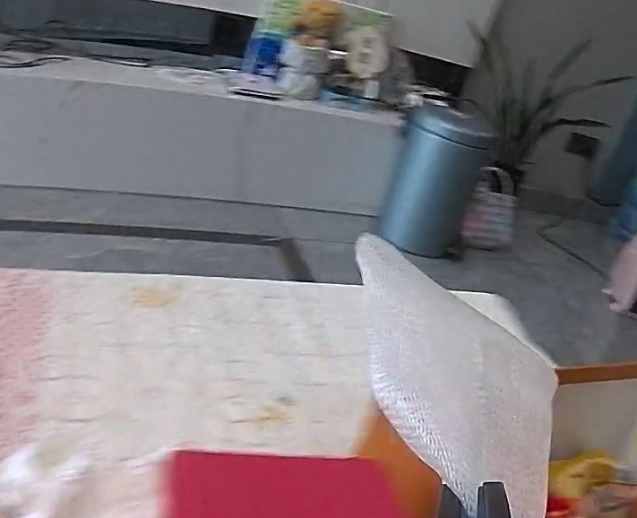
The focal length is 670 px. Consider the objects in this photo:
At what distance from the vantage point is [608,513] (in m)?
0.425

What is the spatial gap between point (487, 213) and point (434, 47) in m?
0.581

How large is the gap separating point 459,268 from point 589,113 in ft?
3.206

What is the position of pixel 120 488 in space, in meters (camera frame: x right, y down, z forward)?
(-0.113, 0.120, 0.340)

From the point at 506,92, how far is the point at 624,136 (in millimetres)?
633

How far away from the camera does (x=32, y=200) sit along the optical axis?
163.0 cm

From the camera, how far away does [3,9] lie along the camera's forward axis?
65.13 inches

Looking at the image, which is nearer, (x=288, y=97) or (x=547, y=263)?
(x=288, y=97)

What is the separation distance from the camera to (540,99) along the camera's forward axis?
2204 millimetres

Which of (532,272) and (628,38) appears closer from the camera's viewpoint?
(532,272)

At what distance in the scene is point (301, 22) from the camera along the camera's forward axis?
1864mm

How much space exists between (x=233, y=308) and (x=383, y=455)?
28.6 centimetres

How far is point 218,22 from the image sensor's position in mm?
1866

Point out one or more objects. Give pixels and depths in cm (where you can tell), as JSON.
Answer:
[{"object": "thin white bubble-textured foam sheet", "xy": [458, 388]}, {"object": "crumpled white cloth", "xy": [37, 513], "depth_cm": 31.1}, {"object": "table", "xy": [28, 334], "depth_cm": 53.3}]

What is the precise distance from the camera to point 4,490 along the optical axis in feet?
1.074

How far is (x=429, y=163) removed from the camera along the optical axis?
1773mm

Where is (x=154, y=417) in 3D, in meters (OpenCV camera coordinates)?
(-0.127, 0.114, 0.485)

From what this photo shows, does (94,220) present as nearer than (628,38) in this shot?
Yes
